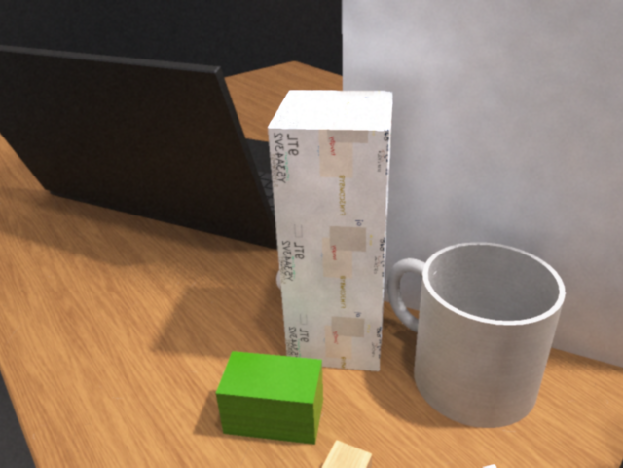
**Question:** Which of the laptop @ (x=125, y=134) and the block @ (x=271, y=397) is at the front, depth-wise?
**Answer:** the block

**Question:** Is the mug @ (x=476, y=350) less than 700 mm from the camera?
**Answer:** yes

**Question:** Find the depth of the box @ (x=332, y=222). Measure in mm.
**Answer:** 350 mm

**Question:** How far does the camera sit from the spot at (x=585, y=405) (mm)?
**Answer:** 382 mm

**Question:** Looking at this photo, what's the depth of the spot at (x=551, y=359) (mm)?
**Answer:** 420 mm

**Question:** Report the depth value at the spot at (x=250, y=232). Measure in mm.
**Answer:** 557 mm

**Question:** What is the distance between the camera and the spot at (x=330, y=83) (mm)?
**Answer:** 1046 mm

**Question:** how far away is the spot at (x=551, y=359) from the block @ (x=271, y=397)
Measure in mm.
**Answer:** 225 mm

